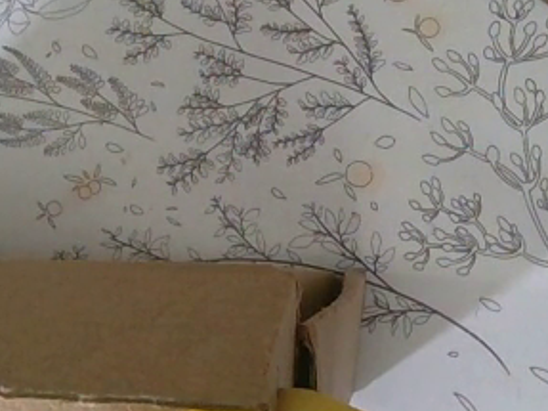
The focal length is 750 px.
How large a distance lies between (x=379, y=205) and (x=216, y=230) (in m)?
0.056

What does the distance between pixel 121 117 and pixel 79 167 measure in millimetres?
23

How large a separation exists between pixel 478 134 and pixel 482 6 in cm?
4.3

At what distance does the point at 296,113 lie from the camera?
255 mm

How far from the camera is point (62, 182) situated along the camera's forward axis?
0.266m

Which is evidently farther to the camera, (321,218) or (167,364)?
(321,218)

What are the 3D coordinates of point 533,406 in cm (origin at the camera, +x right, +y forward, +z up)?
(8.1, 23.8, -6.2)

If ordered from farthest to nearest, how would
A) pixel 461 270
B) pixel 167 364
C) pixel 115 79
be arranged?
pixel 115 79 → pixel 461 270 → pixel 167 364

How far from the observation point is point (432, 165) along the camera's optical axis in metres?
0.247

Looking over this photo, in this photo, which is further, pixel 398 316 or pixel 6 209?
pixel 6 209

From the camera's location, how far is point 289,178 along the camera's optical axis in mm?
254

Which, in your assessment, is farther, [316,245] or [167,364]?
[316,245]

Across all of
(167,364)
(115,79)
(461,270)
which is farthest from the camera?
(115,79)

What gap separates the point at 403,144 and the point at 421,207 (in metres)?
0.022

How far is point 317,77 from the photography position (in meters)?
0.254

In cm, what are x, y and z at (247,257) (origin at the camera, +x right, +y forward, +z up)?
(-0.9, 25.4, -1.7)

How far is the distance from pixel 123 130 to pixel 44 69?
3.9cm

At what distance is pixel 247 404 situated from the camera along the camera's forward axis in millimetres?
87

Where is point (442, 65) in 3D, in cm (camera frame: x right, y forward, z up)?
(5.6, 24.8, 4.7)

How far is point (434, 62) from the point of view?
248mm

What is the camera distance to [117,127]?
0.867ft

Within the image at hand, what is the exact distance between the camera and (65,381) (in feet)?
0.310

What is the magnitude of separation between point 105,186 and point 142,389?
0.586ft
